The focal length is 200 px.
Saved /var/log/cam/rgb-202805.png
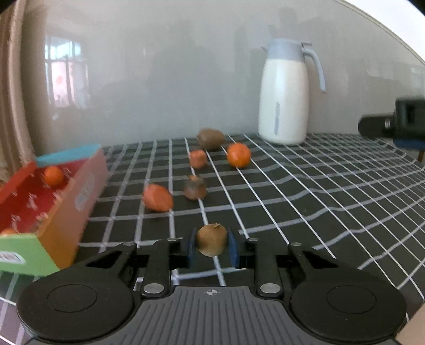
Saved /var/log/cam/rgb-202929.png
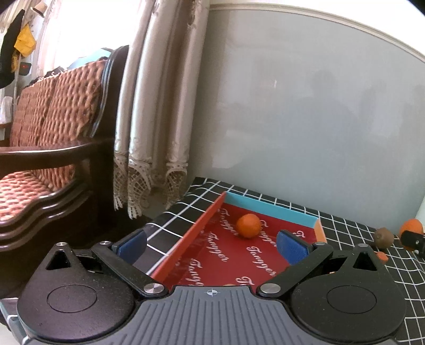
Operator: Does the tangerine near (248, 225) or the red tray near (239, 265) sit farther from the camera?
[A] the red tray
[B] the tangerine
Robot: [B]
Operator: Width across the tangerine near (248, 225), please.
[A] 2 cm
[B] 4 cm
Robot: [B]
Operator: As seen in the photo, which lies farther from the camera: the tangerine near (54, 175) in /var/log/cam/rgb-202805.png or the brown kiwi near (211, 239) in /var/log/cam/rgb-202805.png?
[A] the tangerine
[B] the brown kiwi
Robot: [A]
